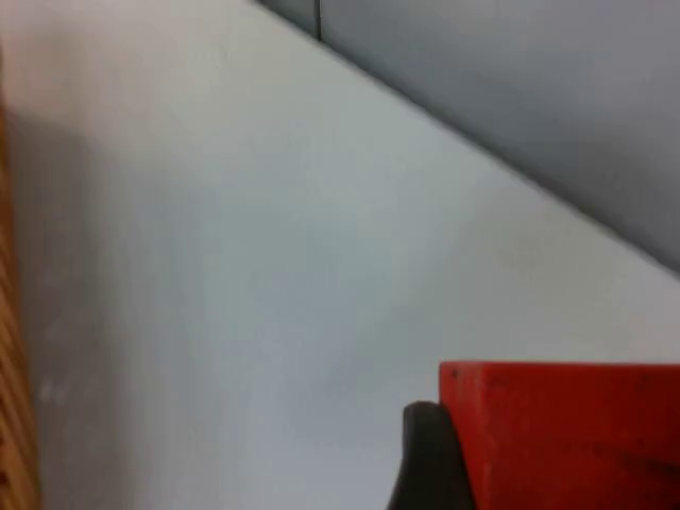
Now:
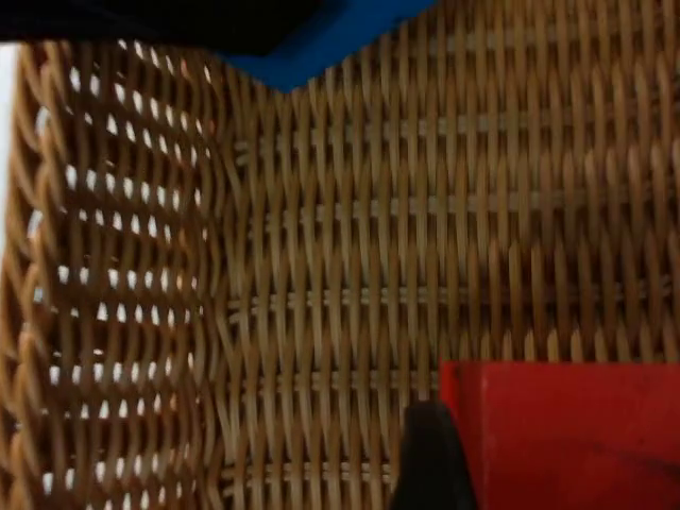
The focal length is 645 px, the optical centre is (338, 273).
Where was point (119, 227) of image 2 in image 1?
out of view
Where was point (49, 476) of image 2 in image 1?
out of view
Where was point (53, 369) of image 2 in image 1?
out of view
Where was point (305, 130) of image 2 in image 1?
out of view
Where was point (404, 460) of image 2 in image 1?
on the gripper
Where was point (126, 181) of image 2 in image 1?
out of view
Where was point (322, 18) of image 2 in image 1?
out of view
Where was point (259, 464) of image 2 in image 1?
out of view
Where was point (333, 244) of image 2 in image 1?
out of view
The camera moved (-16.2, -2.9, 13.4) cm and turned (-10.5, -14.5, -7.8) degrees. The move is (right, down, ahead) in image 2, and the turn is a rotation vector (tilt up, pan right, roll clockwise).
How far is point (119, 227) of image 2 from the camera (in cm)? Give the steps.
In image 1: out of view, so can't triangulate
Depth ≈ 16.4 cm
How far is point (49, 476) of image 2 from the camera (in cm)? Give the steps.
In image 1: out of view, so can't triangulate
Depth ≈ 13.9 cm
